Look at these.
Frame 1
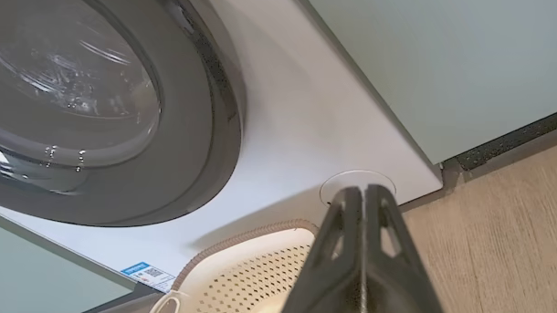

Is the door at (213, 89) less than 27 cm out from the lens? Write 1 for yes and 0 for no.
0
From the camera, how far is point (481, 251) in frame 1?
54.4 cm.
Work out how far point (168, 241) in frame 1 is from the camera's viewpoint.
76.6 cm.
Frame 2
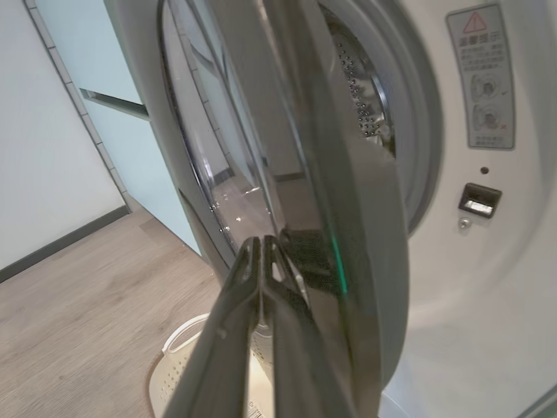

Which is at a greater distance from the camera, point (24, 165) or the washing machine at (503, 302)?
Point (24, 165).
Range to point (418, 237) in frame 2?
24.8 cm.
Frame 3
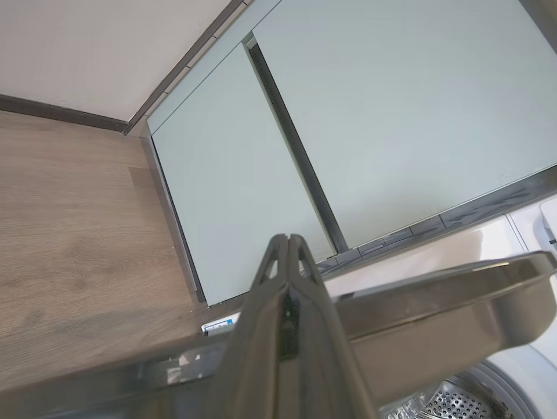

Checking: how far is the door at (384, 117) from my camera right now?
44.4 cm.
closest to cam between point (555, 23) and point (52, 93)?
Point (555, 23).
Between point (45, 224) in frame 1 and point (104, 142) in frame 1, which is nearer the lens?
Point (104, 142) in frame 1.
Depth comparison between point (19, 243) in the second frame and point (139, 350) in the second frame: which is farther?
Point (19, 243) in the second frame.
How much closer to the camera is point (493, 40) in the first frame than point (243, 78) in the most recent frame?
17.1 cm.
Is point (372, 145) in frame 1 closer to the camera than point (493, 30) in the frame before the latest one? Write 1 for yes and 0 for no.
0
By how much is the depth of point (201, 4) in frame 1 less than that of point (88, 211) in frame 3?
23.5 cm.
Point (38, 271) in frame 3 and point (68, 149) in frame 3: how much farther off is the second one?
15.9 cm.
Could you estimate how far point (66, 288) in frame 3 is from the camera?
57.6 cm.
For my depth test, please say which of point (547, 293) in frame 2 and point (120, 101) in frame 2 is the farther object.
Point (120, 101) in frame 2.
